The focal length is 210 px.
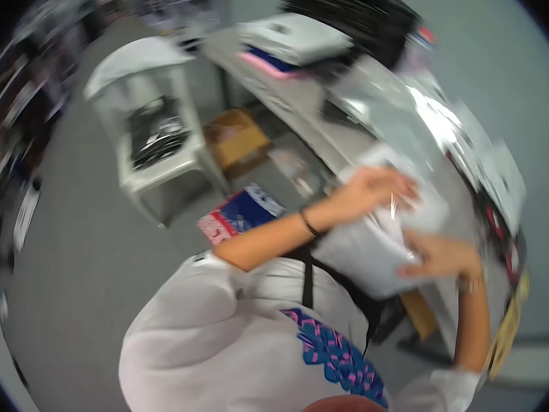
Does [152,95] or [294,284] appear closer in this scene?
[294,284]

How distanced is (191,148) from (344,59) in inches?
23.44

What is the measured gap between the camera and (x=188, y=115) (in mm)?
767

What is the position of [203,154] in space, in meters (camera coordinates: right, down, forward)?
(-0.260, -0.193, 0.735)

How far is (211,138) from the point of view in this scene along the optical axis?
1.019 m

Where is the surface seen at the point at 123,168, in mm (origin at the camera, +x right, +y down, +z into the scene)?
(-594, -155, 666)

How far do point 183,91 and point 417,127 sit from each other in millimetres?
902

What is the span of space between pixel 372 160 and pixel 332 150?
0.104 meters

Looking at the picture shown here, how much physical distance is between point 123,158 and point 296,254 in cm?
74.9

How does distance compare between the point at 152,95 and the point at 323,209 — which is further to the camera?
the point at 152,95

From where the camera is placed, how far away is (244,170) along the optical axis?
1095 mm

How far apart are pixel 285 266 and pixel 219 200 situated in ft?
2.433

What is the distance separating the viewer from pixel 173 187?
1027mm

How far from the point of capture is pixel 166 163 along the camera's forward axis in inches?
27.58

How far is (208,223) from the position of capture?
1.010 m

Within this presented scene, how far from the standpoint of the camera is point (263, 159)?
111.9cm

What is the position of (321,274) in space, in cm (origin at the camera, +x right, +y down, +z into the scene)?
(10.6, 15.6, 45.5)

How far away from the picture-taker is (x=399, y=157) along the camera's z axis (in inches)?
17.07

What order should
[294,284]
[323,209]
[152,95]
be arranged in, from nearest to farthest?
[323,209], [294,284], [152,95]

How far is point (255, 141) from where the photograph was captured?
3.417 ft

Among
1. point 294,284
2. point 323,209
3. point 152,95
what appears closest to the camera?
point 323,209

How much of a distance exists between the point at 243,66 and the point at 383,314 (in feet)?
3.825
